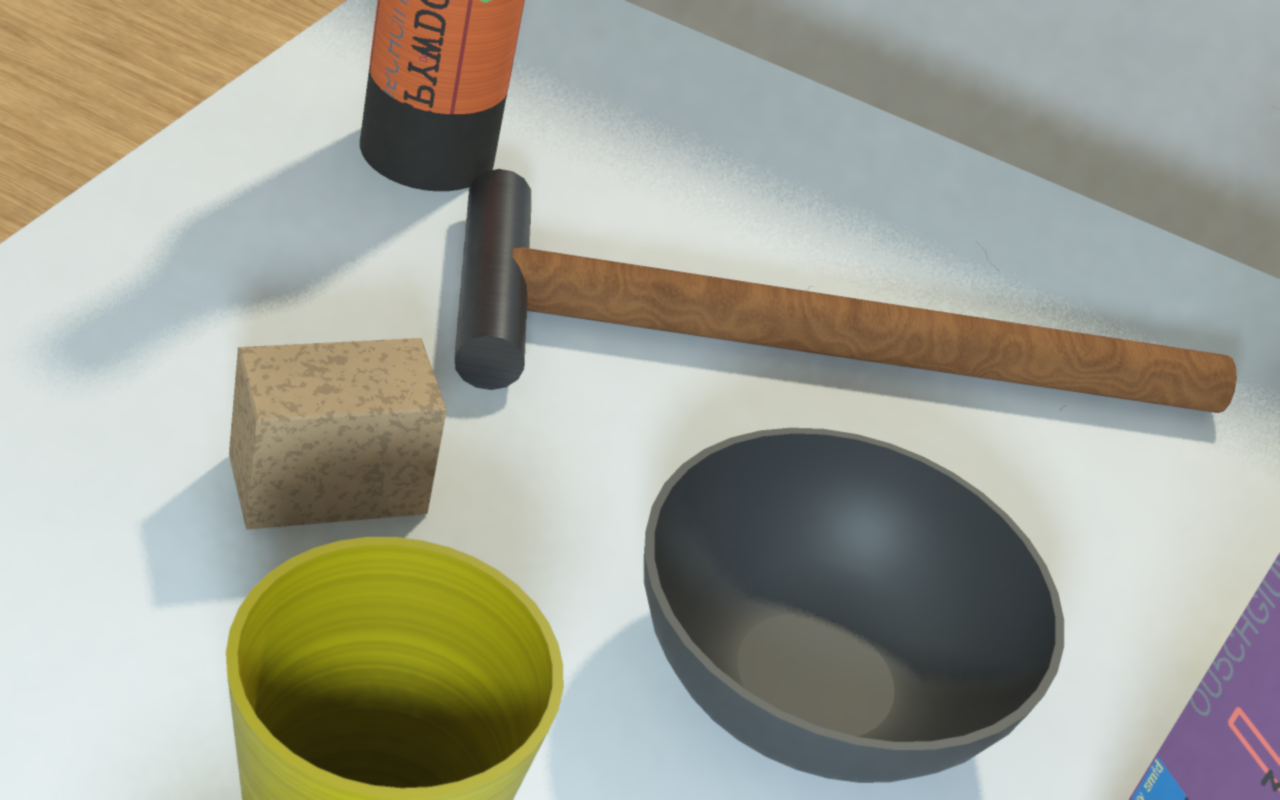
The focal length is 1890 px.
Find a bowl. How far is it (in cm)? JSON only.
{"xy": [848, 604], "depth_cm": 67.2}
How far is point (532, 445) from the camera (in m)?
0.708
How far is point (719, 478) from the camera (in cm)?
65.4
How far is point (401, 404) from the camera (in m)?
0.633
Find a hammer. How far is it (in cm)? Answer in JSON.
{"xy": [783, 319], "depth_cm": 76.4}
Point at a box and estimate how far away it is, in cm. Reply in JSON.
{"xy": [334, 431], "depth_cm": 62.8}
